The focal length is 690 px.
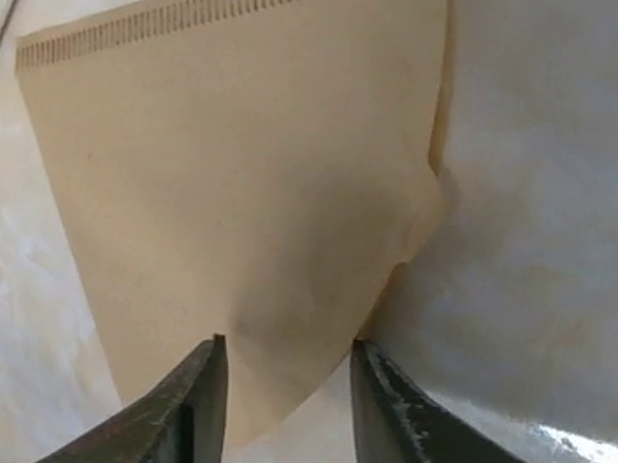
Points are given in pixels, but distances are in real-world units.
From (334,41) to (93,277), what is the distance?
101 millimetres

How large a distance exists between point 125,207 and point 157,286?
0.022 m

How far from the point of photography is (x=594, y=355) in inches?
4.85

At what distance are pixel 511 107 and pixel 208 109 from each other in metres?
0.065

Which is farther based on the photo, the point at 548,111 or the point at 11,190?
the point at 11,190

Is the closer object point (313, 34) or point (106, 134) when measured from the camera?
point (313, 34)

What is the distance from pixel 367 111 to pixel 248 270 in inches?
1.93

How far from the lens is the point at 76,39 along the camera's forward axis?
0.164 m

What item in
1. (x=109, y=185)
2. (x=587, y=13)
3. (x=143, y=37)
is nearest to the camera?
(x=587, y=13)

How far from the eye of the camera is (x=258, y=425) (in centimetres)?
17.5

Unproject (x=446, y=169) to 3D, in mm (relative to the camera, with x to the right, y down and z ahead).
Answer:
(25, -11, 127)

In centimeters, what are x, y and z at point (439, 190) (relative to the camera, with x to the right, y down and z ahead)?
(2.4, -0.8, 12.8)

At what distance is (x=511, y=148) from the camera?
11.9 centimetres

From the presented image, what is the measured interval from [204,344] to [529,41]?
81 mm

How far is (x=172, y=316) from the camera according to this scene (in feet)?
0.580

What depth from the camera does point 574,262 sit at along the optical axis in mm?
120

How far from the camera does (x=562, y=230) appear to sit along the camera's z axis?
11.9cm

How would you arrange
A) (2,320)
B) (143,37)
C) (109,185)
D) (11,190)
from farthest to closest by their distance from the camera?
(2,320), (11,190), (109,185), (143,37)

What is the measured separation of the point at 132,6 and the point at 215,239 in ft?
0.179

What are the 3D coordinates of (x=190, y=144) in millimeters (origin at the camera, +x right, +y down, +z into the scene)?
(-27, -19, 155)

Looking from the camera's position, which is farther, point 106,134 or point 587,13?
point 106,134

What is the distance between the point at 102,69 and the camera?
0.162 m

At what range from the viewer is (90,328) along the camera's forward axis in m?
0.199
